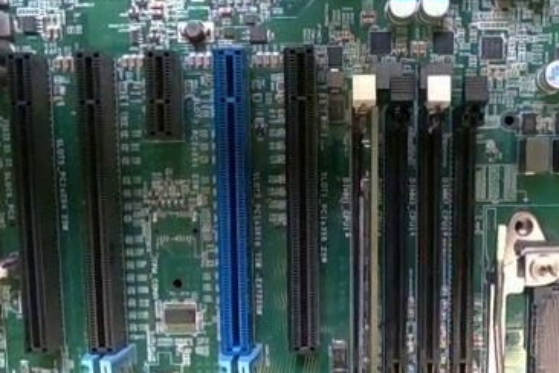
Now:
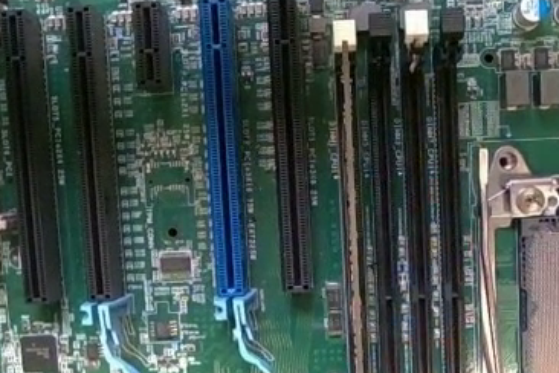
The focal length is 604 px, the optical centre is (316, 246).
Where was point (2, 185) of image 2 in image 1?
[3, 228]
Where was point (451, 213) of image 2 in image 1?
[463, 276]
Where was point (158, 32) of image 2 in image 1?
[170, 82]
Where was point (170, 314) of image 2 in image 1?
[172, 365]
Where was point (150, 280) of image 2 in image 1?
[153, 331]
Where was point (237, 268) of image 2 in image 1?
[243, 322]
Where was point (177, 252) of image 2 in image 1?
[182, 304]
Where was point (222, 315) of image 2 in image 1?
out of view
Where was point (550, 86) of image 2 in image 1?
out of view
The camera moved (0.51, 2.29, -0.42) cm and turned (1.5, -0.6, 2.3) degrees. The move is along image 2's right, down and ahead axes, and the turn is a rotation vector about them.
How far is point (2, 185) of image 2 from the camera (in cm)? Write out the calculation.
In image 1: (3, 228)
Lens distortion: small
Corrected for the turn = (3, 228) rotated by (-1.5, 0.6, -2.3) degrees = (11, 256)
Shift in y = 256 − 185 = 71 px
Pixels from centre = 256 − 246 = 10 px
Depth = (focal length × move down − pixels from centre × move ahead) / shift = (604 × 2.29 − 10 × (-0.42)) / 71 = (1383.16 − (-4.2)) / 71 = 1387.36 / 71 = 19.5 cm
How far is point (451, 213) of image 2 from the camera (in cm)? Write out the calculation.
In image 1: (463, 276)
Lens distortion: small
Corrected for the turn = (463, 276) rotated by (-1.5, 0.6, -2.3) degrees = (471, 286)
Shift in y = 286 − 213 = 73 px
Pixels from centre = 286 − 246 = 40 px
Depth = (focal length × move down − pixels from centre × move ahead) / shift = (604 × 2.29 − 40 × (-0.42)) / 73 = (1383.16 − (-16.8)) / 73 = 1399.96 / 73 = 19.2 cm
